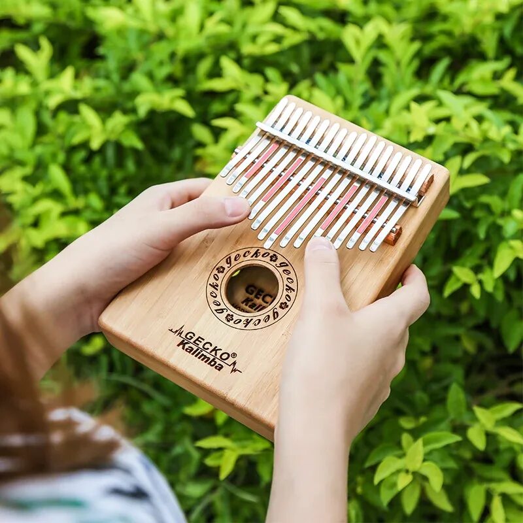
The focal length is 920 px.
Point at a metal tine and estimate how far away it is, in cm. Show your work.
Pixel: (303, 187)
Opposite edges: (264, 246), (344, 129)
Apparent span = √((344 − 264)² + (246 − 129)²) = 142 px
Actual span ≈ 8.7 cm
Depth = focal length × actual span ÷ apparent span = 920 × 8.7 ÷ 142 = 56.4 cm
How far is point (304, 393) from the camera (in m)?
0.490
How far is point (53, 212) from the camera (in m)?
0.689
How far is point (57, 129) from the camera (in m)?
0.723
